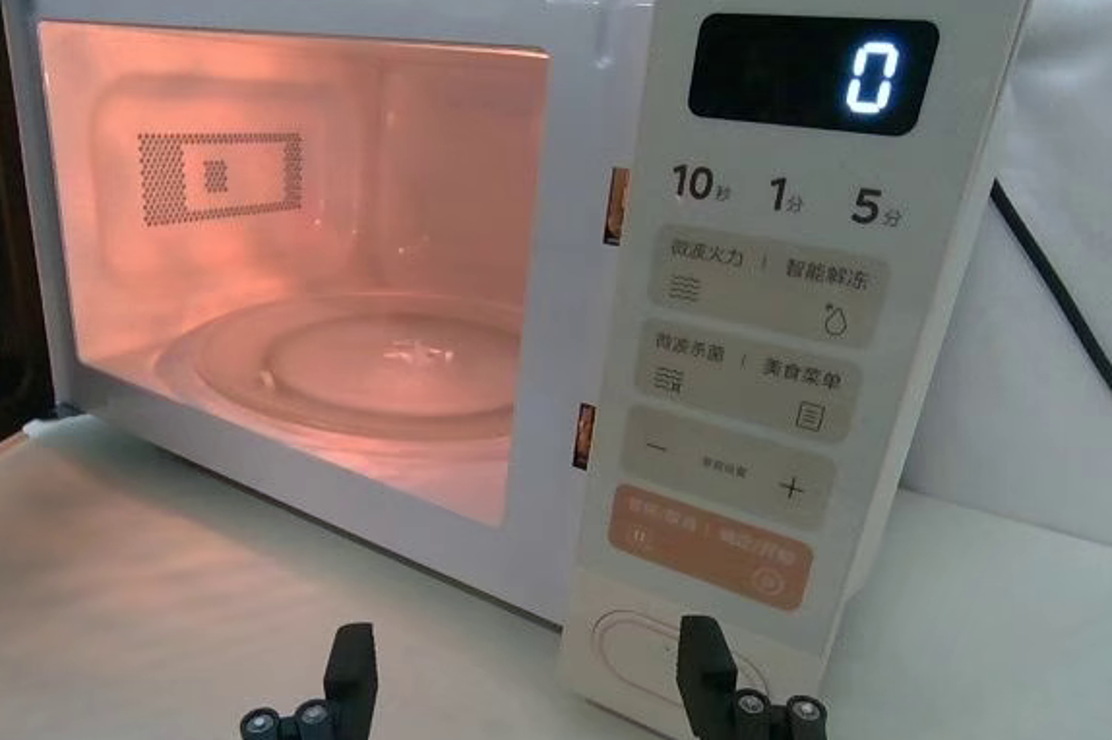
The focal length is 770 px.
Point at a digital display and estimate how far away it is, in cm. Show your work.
Pixel: (812, 72)
Edge pixels: (696, 58), (927, 80)
Size in pixels = √((927 - 696)² + (80 - 58)²) = 232 px
True size ≈ 5.3 cm
Distance from the camera = focal length × true size / size in pixels = 770 × 5.3 / 232 = 17.6 cm
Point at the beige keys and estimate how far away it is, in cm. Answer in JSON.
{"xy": [770, 274], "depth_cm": 19.8}
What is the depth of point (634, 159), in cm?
20.8
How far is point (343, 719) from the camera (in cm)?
15.1
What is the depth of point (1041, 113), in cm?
40.2
